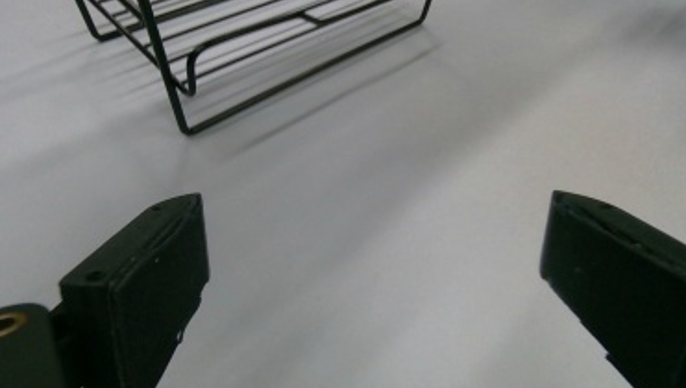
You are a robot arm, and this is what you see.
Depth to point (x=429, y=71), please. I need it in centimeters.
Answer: 27 centimeters, roughly.
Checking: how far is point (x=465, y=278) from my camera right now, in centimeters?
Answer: Its depth is about 18 centimeters.
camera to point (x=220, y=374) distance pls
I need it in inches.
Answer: Roughly 6 inches.
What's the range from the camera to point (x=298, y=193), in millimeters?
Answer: The depth is 194 millimeters.
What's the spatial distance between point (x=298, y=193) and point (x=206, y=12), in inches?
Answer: About 7 inches apart.
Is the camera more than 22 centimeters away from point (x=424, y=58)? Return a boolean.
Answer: True
